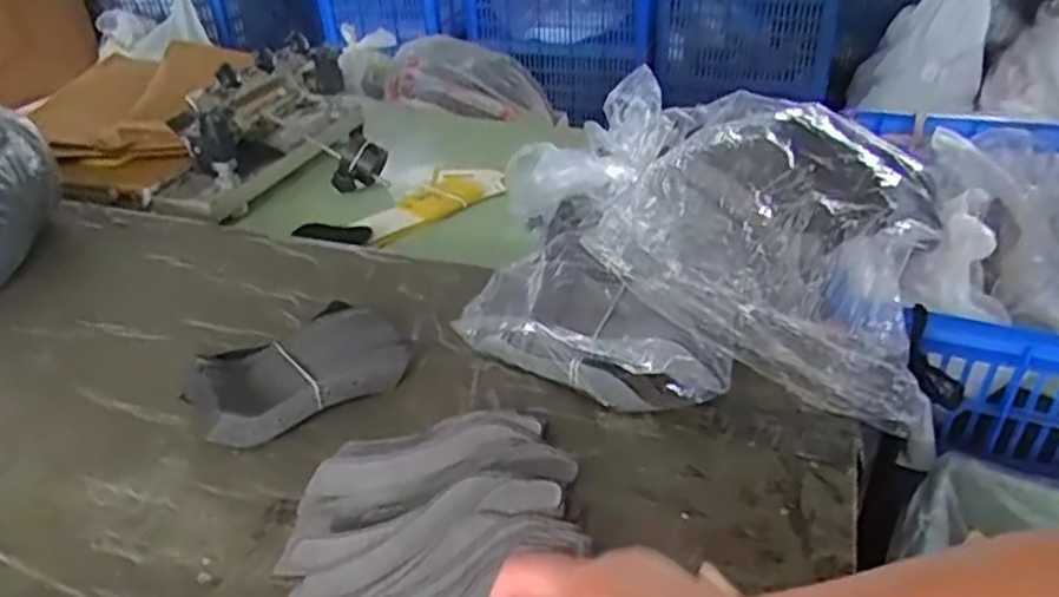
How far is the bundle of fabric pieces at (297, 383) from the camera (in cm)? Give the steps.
Edge pixels: (197, 413), (400, 331)
Actual size ≈ 18.2 cm
Size in pixels = √((400 - 197)² + (413 - 331)²) = 219 px
Focal length ≈ 800 px
Distance = focal length × actual size / size in pixels = 800 × 18.2 / 219 = 66.5 cm
